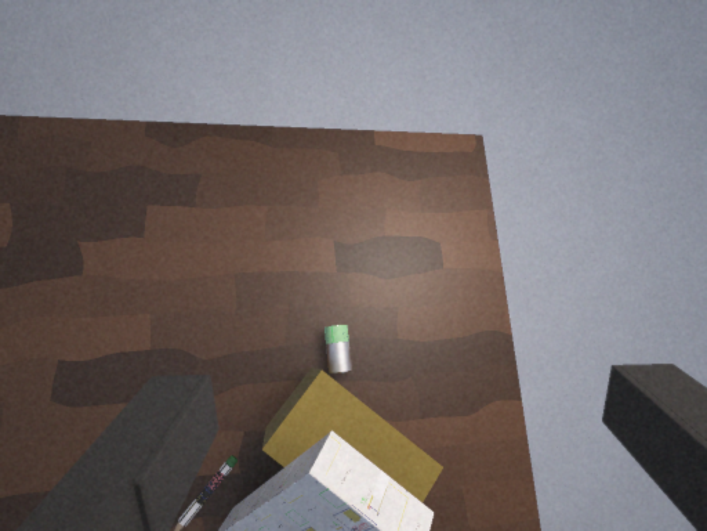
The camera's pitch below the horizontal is 73°.
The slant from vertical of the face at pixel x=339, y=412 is 90°.
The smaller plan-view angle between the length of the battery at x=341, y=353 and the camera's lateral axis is 83°.
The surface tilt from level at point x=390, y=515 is 34°.
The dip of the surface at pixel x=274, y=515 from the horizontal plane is 56°.
